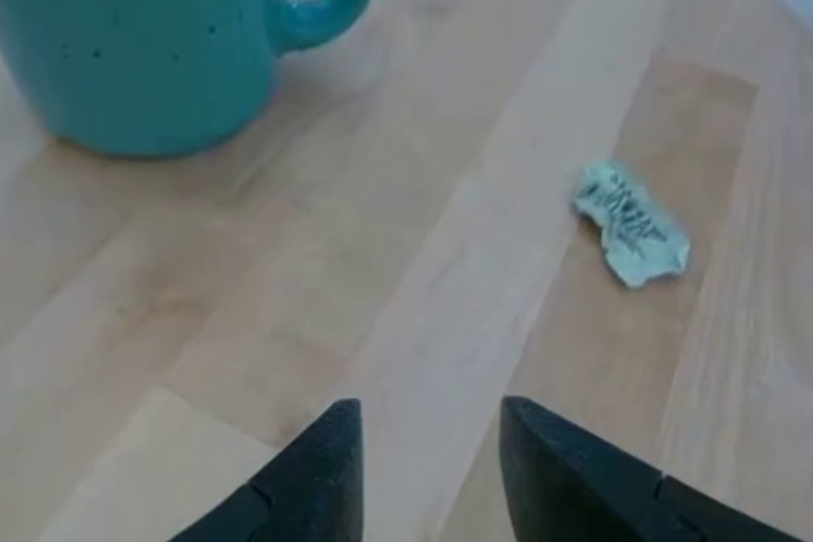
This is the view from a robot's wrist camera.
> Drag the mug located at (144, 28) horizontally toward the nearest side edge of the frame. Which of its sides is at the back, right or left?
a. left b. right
b
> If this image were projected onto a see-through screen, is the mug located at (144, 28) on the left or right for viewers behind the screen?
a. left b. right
b
